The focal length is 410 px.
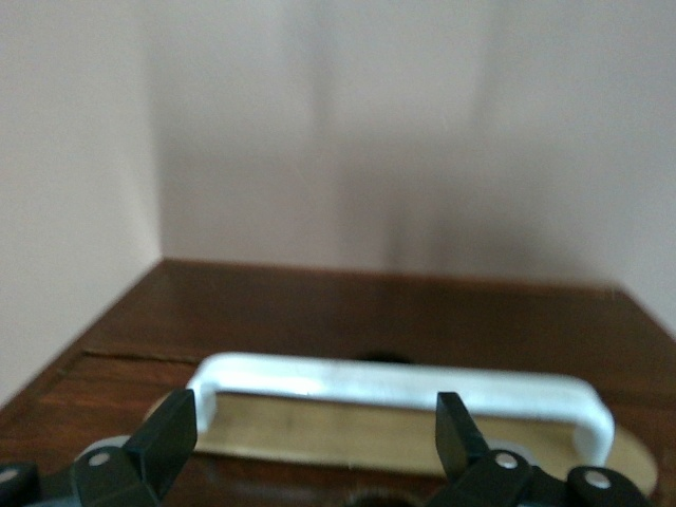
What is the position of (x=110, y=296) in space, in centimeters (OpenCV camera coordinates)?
(-19.4, 3.2, 34.2)

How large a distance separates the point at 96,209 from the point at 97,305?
92 millimetres

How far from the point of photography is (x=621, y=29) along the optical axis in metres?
0.225

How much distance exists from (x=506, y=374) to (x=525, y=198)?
0.125 m

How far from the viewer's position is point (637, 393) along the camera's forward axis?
200 millimetres

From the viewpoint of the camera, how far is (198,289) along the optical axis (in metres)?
0.282

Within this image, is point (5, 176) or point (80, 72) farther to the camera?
point (5, 176)

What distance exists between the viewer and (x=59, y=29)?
252mm

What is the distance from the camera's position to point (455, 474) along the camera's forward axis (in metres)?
0.122

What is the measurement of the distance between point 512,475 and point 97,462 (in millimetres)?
104

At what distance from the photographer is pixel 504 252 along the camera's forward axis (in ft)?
0.957

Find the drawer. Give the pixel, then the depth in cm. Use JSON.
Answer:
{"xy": [402, 449], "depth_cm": 16.5}

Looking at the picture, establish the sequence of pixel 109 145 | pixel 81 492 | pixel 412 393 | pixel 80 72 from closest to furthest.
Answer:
pixel 81 492
pixel 412 393
pixel 80 72
pixel 109 145

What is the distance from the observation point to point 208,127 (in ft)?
0.889

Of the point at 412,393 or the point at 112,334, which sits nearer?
the point at 412,393

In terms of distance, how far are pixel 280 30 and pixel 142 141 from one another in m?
0.121

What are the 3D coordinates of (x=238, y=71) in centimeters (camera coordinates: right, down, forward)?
(-6.4, -11.6, 25.3)

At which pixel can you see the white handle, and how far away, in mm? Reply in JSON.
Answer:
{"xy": [407, 382], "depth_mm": 158}

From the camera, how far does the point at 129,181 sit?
29.3cm
